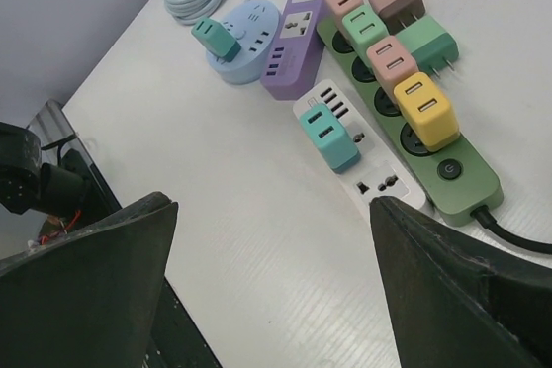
Q1. If the robot finishes with the green power strip near <457, 180> and moves on to the teal plug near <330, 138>, is its sideways motion in the image to the right or left?
Options: left | right
A1. left

Q2. In the camera's image, would moving the teal plug straight to the left head it toward the green power strip near <457, 180>?
Options: yes | no
A2. no

